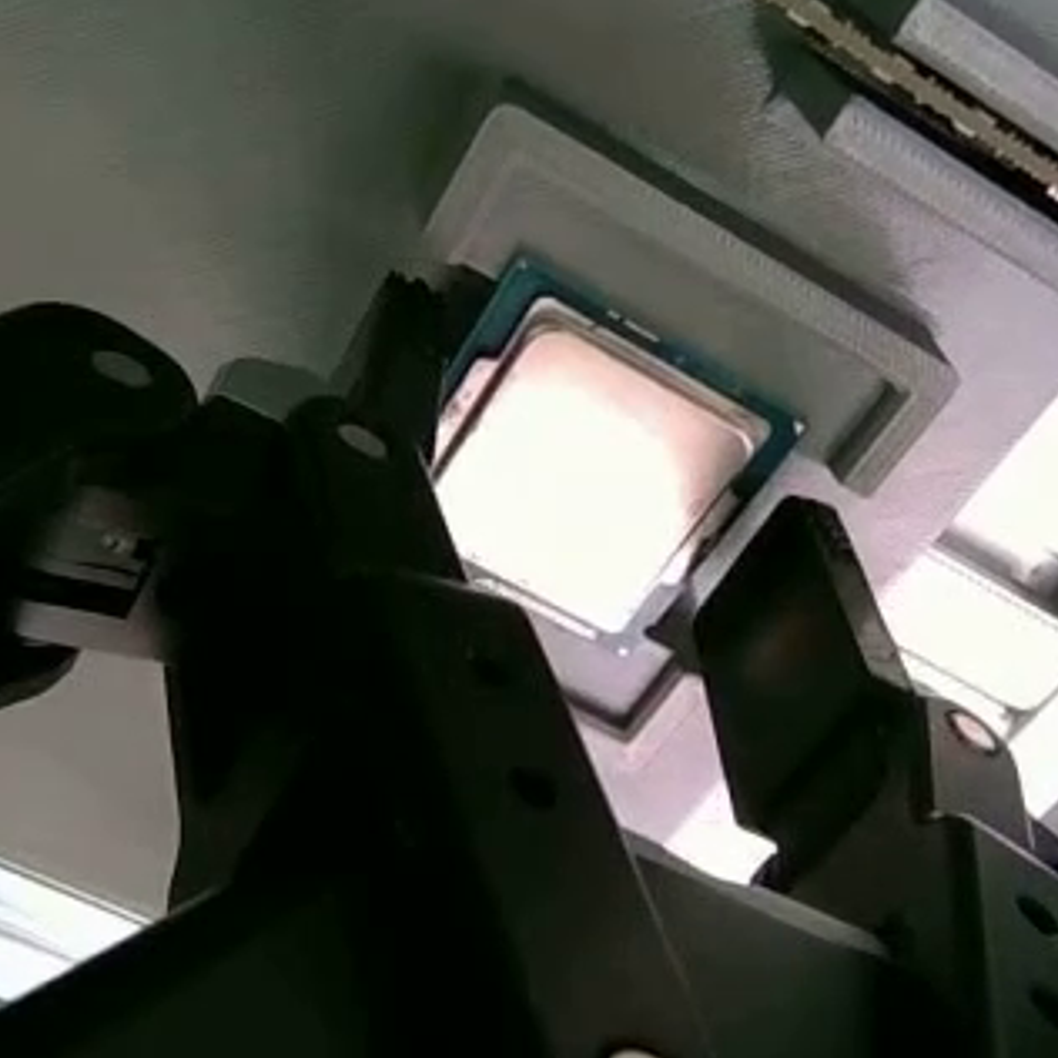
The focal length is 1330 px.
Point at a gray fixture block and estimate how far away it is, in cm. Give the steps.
Position in the image: (550, 192)
Edges: (461, 165), (928, 421)
Span in pixels = √((928 - 461)² + (421 - 165)²) = 533 px
Physical span ≈ 5.8 cm
Depth = focal length × physical span / span in pixels = 1330 × 5.8 / 533 = 14.5 cm
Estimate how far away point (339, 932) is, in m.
0.07
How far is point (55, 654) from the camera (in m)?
0.11
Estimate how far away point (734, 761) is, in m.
0.14
